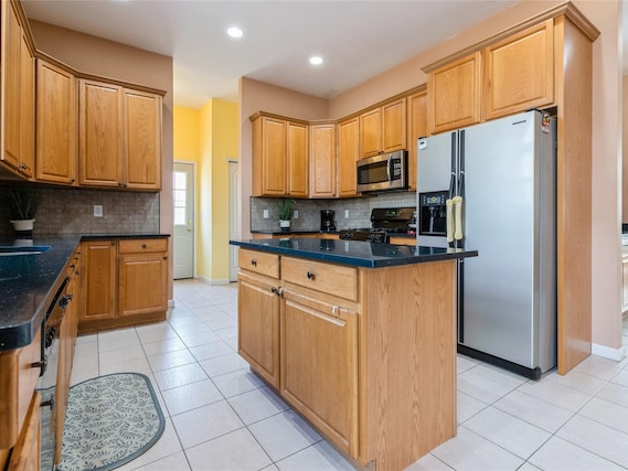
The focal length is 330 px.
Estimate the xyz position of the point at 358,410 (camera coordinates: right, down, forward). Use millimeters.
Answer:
(171, 683, 1287)

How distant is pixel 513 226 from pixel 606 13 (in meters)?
1.82

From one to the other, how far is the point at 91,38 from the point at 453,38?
12.5 feet

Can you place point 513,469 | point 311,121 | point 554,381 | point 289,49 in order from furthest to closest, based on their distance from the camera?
point 311,121 > point 289,49 > point 554,381 > point 513,469

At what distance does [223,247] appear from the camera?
5.56 meters

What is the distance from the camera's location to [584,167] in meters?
2.50

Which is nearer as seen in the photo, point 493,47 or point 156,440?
point 156,440

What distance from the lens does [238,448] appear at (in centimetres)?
154

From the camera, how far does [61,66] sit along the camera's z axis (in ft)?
9.69

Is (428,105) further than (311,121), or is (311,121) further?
(311,121)

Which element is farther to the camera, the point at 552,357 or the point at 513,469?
the point at 552,357

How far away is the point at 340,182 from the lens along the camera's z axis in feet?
15.2

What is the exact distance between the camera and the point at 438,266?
1485 millimetres

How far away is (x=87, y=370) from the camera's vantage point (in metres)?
2.31

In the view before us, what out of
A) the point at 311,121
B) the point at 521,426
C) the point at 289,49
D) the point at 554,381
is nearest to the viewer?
the point at 521,426

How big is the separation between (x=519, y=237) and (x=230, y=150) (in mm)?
4572

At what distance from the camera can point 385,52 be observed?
12.7 ft

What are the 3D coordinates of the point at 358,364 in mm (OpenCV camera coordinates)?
(170, 499, 1279)

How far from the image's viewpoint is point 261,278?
6.45ft

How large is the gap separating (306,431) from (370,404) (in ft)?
1.89

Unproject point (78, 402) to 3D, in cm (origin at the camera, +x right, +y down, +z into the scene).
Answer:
(-134, 95, 187)

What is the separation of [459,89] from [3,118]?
10.4ft

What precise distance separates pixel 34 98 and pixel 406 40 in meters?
3.59
